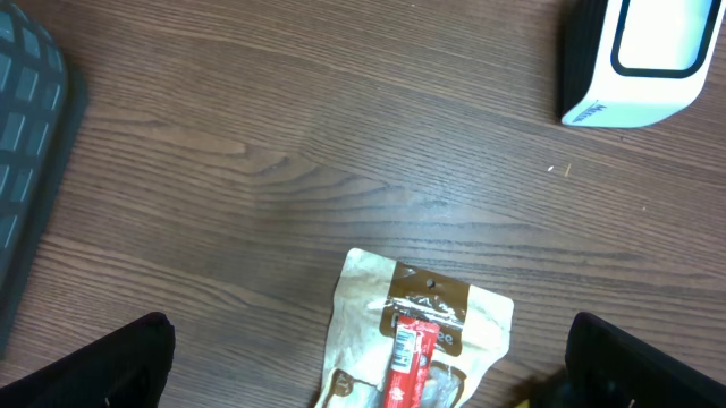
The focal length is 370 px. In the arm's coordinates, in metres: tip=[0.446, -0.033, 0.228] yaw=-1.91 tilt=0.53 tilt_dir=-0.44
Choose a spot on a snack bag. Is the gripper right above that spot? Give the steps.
Snack bag: at (387, 289)
Where the gripper would land: (348, 261)
Gap right in the picture ≈ 0.033 m
Gap up in the picture ≈ -0.023 m
Picture right, in the arm's axes = (cos(yaw), sin(yaw)) = (cos(-1.91), sin(-1.91)) = (-0.333, -0.943)
Picture up, in the arm's axes = (-sin(yaw), cos(yaw)) = (0.943, -0.333)
Move = gap right × picture right + gap up × picture up = 0.033 × (-0.333, -0.943) + (-0.023) × (0.943, -0.333) = (-0.033, -0.023) m
New position = tip + move = (0.446, -0.033) + (-0.033, -0.023) = (0.413, -0.056) m
Length of the move = √((-0.033)² + (-0.023)²) = 0.040 m
Lined up (within 0.02 m)? 0.040 ≥ 0.02, so no
